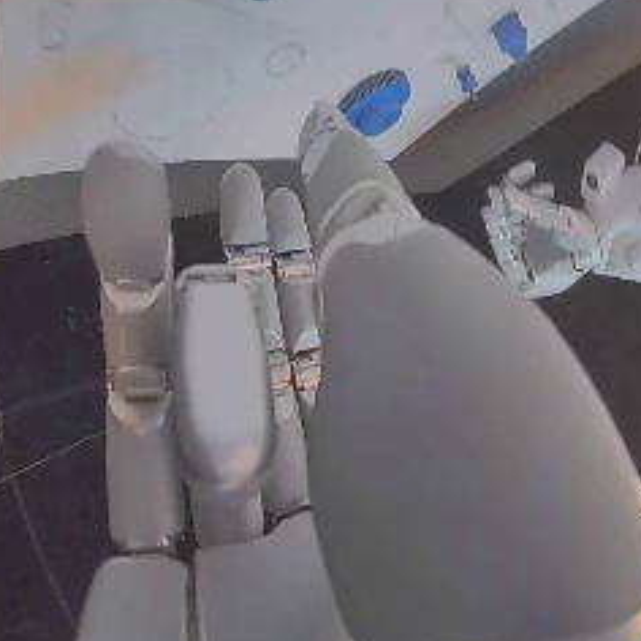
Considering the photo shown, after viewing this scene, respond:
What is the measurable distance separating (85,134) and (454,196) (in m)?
0.895

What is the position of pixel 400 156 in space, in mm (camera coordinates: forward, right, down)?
(415, 94, -159)

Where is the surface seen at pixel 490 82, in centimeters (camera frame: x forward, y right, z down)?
(32.1, 17.3, -20.0)

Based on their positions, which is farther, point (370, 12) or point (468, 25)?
point (468, 25)

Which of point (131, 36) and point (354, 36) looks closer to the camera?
point (131, 36)

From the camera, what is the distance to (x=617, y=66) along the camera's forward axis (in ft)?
1.388

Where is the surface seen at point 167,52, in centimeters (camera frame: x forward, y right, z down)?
(14.2, -7.3, -9.3)

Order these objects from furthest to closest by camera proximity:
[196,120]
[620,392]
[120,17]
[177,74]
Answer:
[620,392] → [196,120] → [177,74] → [120,17]

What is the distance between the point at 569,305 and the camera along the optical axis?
2.883ft

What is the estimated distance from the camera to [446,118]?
0.368 meters

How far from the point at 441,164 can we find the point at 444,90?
0.887ft

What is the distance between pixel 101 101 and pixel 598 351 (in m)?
1.176

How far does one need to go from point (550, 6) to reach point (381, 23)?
0.159 metres

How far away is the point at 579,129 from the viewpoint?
59.6 cm

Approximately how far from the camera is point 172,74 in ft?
0.512

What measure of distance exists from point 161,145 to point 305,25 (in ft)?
0.333

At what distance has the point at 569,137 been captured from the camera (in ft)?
2.009

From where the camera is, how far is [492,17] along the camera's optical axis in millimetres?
203

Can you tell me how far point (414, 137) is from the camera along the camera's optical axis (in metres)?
0.379

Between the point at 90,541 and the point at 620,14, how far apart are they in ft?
3.358

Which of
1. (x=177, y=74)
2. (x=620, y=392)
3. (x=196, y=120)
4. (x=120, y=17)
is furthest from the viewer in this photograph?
(x=620, y=392)

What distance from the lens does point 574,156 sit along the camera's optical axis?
2.023 ft

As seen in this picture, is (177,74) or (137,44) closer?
(137,44)
